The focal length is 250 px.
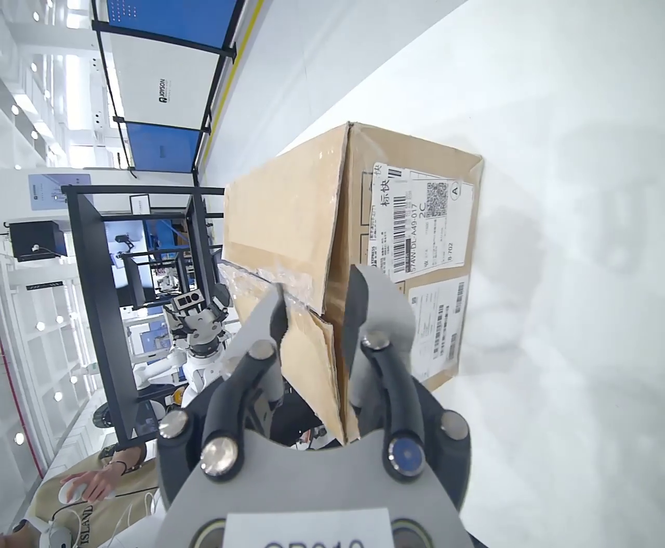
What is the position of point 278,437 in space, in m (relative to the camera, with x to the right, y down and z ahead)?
(-0.176, 0.613, 0.917)

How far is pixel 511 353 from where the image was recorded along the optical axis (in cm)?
23.0

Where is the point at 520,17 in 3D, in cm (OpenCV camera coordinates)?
(16.3, -21.3, 18.0)

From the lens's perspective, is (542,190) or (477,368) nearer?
(542,190)

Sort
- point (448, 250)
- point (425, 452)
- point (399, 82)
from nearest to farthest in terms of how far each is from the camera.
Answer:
point (425, 452), point (448, 250), point (399, 82)

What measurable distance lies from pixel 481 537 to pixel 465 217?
380 millimetres

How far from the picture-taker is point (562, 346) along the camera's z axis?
195mm

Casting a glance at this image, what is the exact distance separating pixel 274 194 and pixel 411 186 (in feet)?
0.41

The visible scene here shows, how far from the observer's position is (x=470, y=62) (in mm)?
221

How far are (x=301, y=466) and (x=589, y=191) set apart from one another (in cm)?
25.1

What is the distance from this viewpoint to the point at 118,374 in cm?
72.9

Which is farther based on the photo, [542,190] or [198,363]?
[198,363]

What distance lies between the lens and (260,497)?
0.05m

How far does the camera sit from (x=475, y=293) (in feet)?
0.83

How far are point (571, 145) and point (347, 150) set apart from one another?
176mm

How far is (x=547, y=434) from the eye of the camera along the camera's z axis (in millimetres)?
209

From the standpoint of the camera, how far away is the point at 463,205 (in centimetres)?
22.1

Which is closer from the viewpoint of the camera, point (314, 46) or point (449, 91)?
point (449, 91)

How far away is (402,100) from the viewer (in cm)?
29.1

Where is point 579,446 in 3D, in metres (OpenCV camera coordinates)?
(0.213, 0.146, 0.189)

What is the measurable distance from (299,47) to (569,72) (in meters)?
1.99

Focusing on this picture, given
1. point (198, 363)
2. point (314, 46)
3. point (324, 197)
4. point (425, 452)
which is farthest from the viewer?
point (314, 46)

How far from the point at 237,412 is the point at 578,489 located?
0.31m
